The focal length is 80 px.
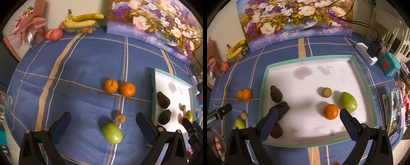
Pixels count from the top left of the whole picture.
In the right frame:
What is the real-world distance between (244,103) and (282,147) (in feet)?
0.63

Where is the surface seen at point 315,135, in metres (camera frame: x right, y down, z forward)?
(0.015, 0.122, 0.149)

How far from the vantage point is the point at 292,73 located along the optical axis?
23.6 cm

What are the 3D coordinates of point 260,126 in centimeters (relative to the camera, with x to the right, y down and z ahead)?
(-5.0, 4.5, 6.0)

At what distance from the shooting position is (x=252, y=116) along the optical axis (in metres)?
0.18

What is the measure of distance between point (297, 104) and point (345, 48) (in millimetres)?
289

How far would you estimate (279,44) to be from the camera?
0.34 metres

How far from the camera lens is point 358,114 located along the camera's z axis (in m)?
0.16

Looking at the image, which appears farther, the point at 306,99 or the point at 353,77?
the point at 353,77

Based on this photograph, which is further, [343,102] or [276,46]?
[276,46]

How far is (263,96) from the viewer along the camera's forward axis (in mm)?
186

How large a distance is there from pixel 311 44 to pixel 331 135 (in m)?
0.33

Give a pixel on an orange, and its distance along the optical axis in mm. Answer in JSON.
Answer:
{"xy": [330, 111], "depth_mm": 147}

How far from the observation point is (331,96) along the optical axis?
0.19m

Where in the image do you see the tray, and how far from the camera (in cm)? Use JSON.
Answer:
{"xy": [364, 81], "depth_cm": 18.2}

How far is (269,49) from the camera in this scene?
12.79 inches

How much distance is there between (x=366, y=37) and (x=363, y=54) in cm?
30.6

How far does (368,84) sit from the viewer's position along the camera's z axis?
7.90 inches
